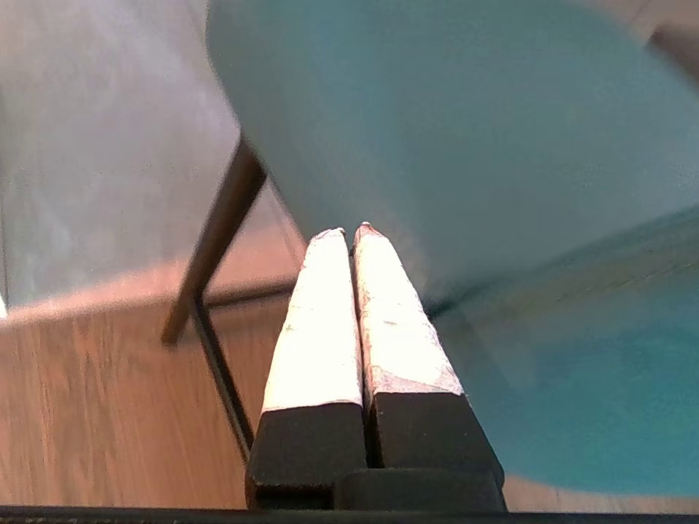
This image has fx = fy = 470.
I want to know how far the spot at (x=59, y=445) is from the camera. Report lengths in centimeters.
approx. 62.0 cm
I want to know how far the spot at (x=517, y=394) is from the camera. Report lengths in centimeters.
approx. 18.8 cm
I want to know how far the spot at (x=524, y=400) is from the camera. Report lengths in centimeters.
approx. 18.9 cm
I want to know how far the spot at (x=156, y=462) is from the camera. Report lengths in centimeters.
approx. 66.0 cm
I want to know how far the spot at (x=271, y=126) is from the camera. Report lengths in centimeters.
approx. 28.1 cm
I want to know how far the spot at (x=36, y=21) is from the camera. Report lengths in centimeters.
approx. 110.3 cm
